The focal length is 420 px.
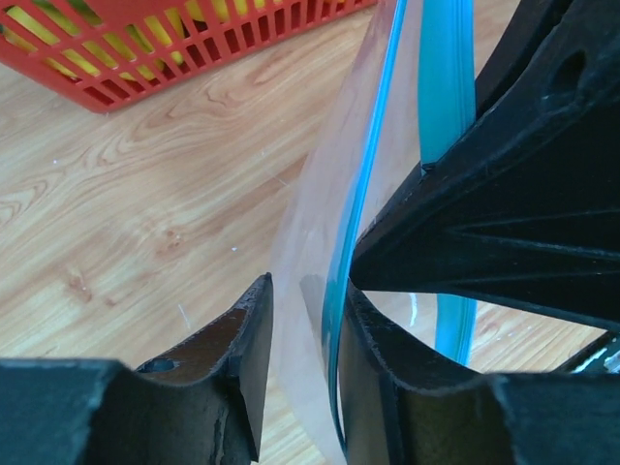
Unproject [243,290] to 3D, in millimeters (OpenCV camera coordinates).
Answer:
(-57, 50, 360)

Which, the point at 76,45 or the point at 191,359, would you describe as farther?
the point at 76,45

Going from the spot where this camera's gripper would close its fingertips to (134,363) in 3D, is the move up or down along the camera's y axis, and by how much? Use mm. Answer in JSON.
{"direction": "down", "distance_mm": 92}

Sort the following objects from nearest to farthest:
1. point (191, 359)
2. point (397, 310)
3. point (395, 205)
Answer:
point (191, 359), point (395, 205), point (397, 310)

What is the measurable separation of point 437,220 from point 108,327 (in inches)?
13.36

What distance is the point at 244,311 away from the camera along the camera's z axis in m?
0.11

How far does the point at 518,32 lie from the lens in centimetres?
8.3

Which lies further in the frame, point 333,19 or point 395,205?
point 333,19

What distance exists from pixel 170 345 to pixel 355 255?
0.28 m

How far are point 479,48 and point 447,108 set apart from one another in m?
0.36

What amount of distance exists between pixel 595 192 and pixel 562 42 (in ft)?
0.10

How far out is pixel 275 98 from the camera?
0.39 m

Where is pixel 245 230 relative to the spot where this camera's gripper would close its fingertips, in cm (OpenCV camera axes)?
(-5.5, -2.1, 21.8)

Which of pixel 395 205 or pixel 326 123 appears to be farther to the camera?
pixel 326 123

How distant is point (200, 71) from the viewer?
37.4 centimetres

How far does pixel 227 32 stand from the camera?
339 mm

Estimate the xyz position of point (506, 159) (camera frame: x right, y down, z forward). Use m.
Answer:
(0.034, -0.013, 0.073)

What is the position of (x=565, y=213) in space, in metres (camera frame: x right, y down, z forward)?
(0.053, -0.004, 0.087)

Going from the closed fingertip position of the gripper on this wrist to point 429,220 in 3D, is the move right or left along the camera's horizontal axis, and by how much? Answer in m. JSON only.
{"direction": "right", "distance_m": 0.029}

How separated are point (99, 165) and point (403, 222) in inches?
13.95

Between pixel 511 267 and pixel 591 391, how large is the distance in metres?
0.07

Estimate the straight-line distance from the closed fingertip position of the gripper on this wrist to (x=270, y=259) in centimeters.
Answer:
21.6

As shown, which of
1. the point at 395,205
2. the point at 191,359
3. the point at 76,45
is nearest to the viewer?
the point at 191,359

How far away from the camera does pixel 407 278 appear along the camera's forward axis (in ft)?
0.38

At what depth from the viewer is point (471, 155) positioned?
82 mm

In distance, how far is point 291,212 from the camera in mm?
359

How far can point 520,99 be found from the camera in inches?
2.81
